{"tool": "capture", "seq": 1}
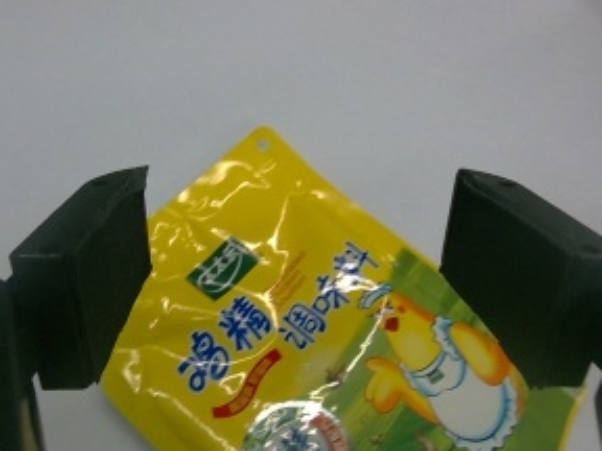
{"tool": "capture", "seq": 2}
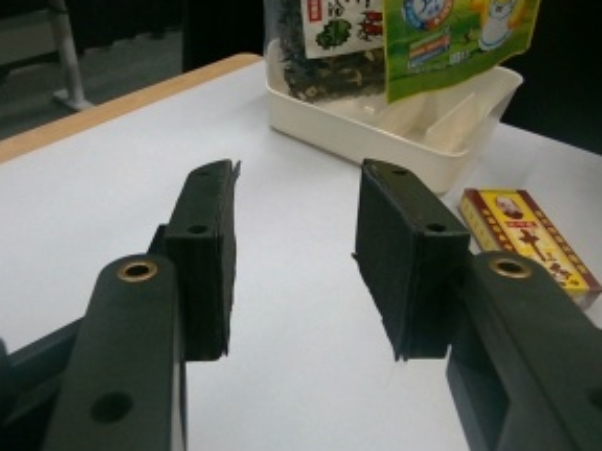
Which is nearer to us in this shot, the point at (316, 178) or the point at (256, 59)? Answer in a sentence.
Of the two, the point at (316, 178) and the point at (256, 59), the one nearest the camera is the point at (316, 178).
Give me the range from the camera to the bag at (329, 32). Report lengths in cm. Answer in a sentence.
The depth at the bag at (329, 32) is 45.3 centimetres.
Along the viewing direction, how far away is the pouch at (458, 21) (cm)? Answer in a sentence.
The camera sees the pouch at (458, 21) at a depth of 39.9 centimetres.
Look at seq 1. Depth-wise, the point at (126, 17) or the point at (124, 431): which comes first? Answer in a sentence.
Between the point at (126, 17) and the point at (124, 431), the lens is nearest to the point at (124, 431).
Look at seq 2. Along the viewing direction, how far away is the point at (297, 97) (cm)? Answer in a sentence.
The point at (297, 97) is at a depth of 49.2 centimetres.
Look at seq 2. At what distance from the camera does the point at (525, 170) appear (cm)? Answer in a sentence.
Seen from the camera, the point at (525, 170) lies at a depth of 50.8 centimetres.
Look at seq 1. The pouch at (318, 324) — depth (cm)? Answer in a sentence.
The pouch at (318, 324) lies at roughly 20.6 centimetres from the camera.
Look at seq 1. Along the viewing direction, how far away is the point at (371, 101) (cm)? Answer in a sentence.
The point at (371, 101) is at a depth of 29.9 centimetres.
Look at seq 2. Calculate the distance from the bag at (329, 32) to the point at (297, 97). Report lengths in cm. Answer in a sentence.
From the bag at (329, 32) to the point at (297, 97) it is 7.4 centimetres.
